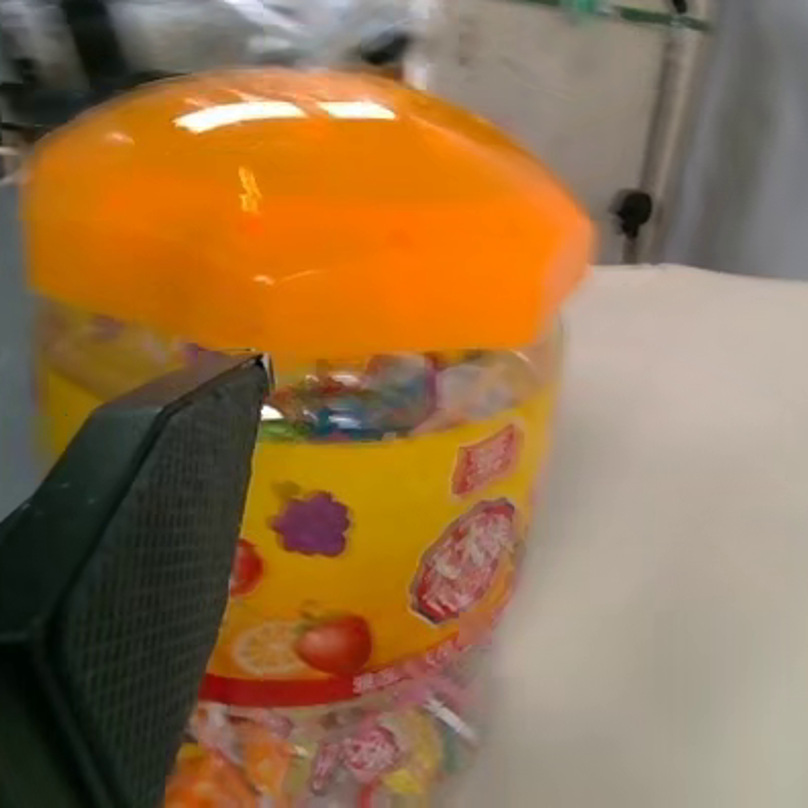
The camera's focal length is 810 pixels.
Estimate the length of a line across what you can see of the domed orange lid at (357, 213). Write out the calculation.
True span ~ 12.8 cm
Edge pixels: (23, 213), (582, 213)
Span in the image = 582 - 23 = 559 px
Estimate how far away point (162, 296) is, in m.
0.159
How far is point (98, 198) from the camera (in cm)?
16.3
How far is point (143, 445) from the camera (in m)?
0.070
